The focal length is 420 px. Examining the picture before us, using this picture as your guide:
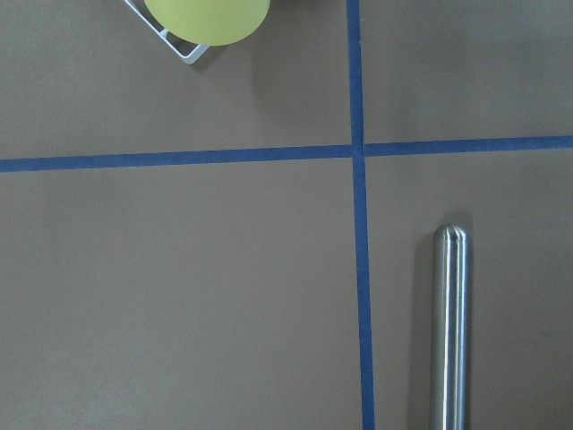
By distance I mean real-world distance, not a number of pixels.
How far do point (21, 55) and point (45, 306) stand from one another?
197 mm

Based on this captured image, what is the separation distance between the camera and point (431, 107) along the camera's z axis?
1.066 feet

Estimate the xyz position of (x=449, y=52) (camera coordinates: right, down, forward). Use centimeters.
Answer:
(12.7, -12.8, 32.3)

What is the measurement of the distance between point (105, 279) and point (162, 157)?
0.350 feet

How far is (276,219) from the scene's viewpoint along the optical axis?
327mm

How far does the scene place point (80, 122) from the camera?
0.324m

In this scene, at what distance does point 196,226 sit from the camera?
0.327m

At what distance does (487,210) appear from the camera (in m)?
0.328

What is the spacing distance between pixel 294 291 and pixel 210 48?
0.656 ft

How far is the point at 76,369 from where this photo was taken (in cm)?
33.1

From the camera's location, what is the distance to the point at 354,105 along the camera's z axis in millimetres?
325

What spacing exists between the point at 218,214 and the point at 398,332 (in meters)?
0.170

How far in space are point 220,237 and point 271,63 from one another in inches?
5.57

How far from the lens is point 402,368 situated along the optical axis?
33.2 centimetres

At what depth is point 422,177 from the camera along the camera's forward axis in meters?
0.327

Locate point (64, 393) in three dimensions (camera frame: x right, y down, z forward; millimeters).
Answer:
(-178, 141, 331)

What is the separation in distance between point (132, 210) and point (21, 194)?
89 mm

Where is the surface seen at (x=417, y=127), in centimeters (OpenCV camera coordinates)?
(10.2, -7.0, 32.5)
